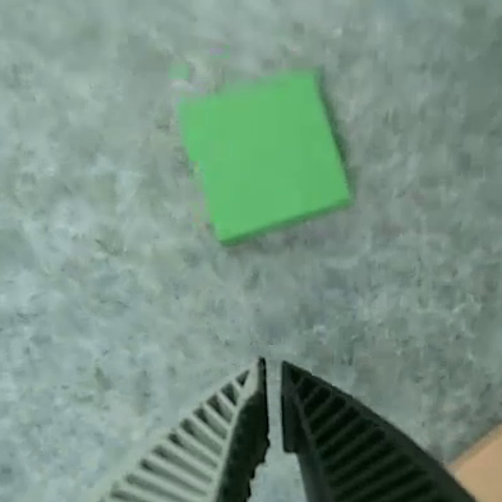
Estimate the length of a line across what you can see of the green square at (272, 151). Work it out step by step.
Actual span ≈ 3.7 cm
Edges: (196, 174), (333, 133)
Apparent span = √((333 - 196)² + (174 - 133)²) = 143 px
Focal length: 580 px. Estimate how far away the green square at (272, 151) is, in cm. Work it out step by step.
Distance from the camera = focal length × actual span / apparent span = 580 × 3.7 / 143 = 15.0 cm
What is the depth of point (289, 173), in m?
0.15
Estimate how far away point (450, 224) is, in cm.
15.5
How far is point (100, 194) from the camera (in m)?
0.15
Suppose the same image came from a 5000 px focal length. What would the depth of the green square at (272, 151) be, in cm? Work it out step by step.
Distance from the camera = focal length × actual span / apparent span = 5000 × 3.7 / 143 = 129.4 cm
